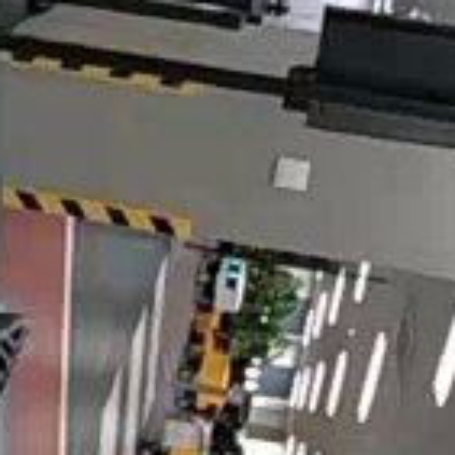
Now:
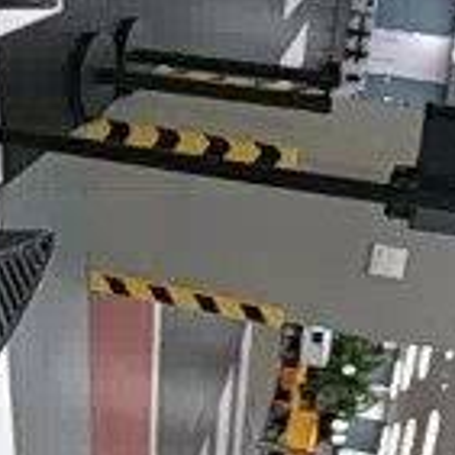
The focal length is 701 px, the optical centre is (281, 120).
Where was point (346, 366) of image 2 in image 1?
[261, 316]
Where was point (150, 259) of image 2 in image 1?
[62, 173]
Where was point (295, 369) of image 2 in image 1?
[209, 314]
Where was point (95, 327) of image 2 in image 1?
[6, 244]
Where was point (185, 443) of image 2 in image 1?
[98, 373]
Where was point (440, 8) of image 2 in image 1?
out of view
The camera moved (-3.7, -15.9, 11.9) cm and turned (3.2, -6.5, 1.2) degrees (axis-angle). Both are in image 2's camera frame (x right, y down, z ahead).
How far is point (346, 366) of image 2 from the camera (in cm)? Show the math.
In image 1: (261, 316)
Lens distortion: small
Corrected for the turn = (261, 316) rotated by (-3.2, 6.5, -1.2) degrees = (346, 359)
Disparity in y = 359 - 366 = -7 px, too small to triangulate
Depth by eye: about 1121.4 cm
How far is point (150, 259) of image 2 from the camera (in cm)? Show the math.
In image 1: (62, 173)
Lens distortion: small
Corrected for the turn = (62, 173) rotated by (-3.2, 6.5, -1.2) degrees = (147, 214)
Disparity in y = 214 - 259 = -45 px
Pixels from centre = 214 - 120 = 94 px
Depth = (focal length * move down - pixels from centre * move ahead) / disparity = (701 * (-15.9) - 94 * 11.9) / (-45) = (-11145.9 - 1118.6) / (-45) = -12264.5 / (-45) = 272.5 cm
